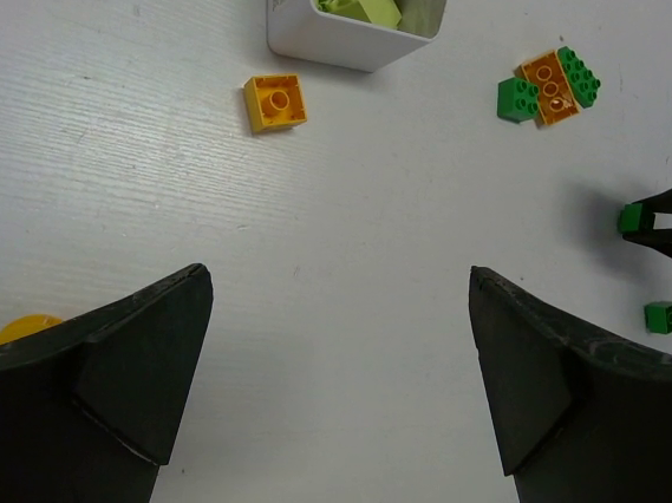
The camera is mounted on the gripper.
Q: A horizontal scan of the image sees the small orange lego located at (275, 104) before the green brick located at (517, 95). At which edge, right or left, does the scan finish?
A: Right.
Q: Exchanging the small orange lego located at (275, 104) with the green brick located at (517, 95), does the small orange lego located at (275, 104) travel toward the image's left or right side?
A: Right.
